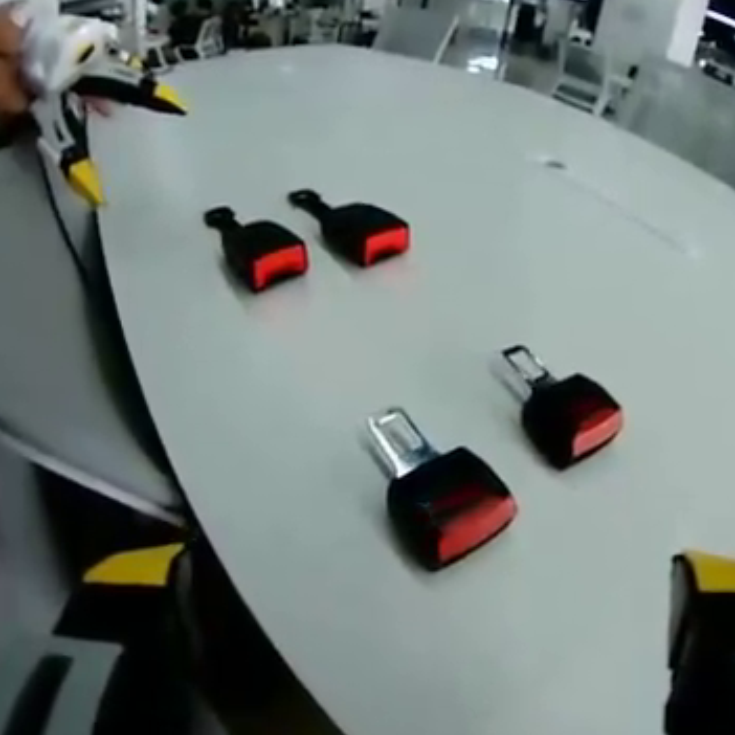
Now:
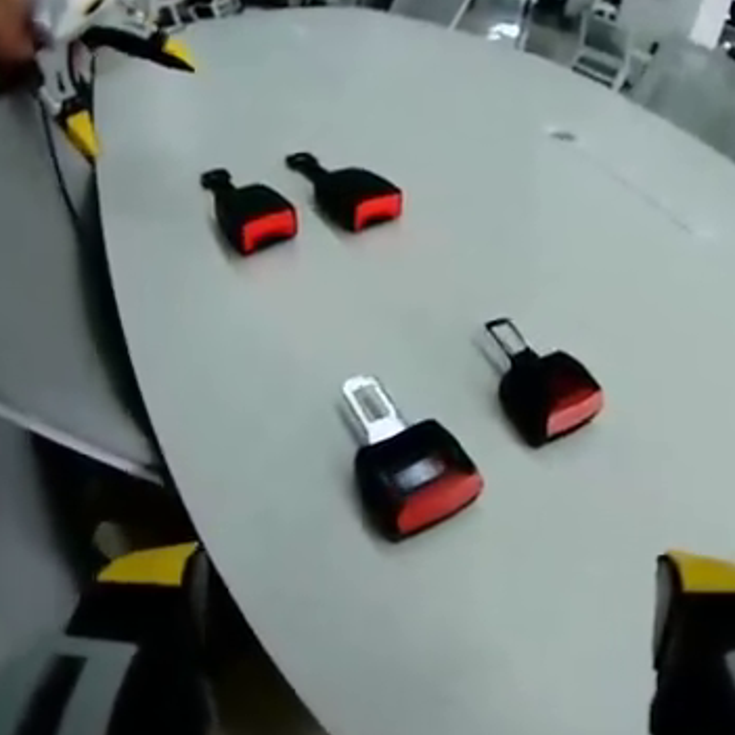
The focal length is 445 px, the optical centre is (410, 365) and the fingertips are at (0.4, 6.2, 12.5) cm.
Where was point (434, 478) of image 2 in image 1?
[470, 505]
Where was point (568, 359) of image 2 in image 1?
[586, 381]
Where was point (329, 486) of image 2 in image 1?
[362, 520]
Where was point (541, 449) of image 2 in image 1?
[566, 470]
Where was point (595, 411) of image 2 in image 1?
[616, 430]
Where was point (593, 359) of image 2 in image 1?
[606, 380]
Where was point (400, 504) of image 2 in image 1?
[439, 533]
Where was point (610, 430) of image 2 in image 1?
[630, 448]
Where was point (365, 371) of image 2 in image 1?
[389, 405]
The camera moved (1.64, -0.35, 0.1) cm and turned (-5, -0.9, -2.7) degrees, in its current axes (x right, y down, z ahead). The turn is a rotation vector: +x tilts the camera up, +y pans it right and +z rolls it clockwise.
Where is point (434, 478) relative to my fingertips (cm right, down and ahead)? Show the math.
Match in image 1: (470, 505)
Lens distortion: small
Without the rotation = (470, 505) rotated by (5, 0.9, 2.7) degrees = (470, 466)
Parallax in x = 470 - 434 = 36 px
Pixels from centre = 470 - 410 = 60 px
Depth = (focal length * move right - pixels from centre * move ahead) / parallax = (445 * 1.64 - 60 * 0.1) / 36 = (729.8 - 6) / 36 = 723.8 / 36 = 20.1 cm
Right of the camera = (x - centre x) * depth / focal length = (434 - 410) * 20.1 / 445 = 1.1 cm
Down from the camera = (y - centre y) * depth / focal length = (478 - 365) * 20.1 / 445 = 5.1 cm
Offset = (right, down, depth) - fingertips = (1.1, 5.1, 20.1) - (0.4, 6.2, 12.5) = (0.7, -1.1, 7.6) cm
Is that point where the fingertips would close? no
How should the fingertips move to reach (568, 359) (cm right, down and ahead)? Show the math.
Match in image 1: (586, 381)
Lens distortion: too large to triangulate
Depth ~ 24.8 cm
Right of the camera ~ 9.2 cm
Down from the camera ~ -0.4 cm
Offset = (right, down, depth) - fingertips = (9.2, -0.4, 24.8) - (0.4, 6.2, 12.5) = (8.8, -6.6, 12.3) cm
Is that point where the fingertips would close? no
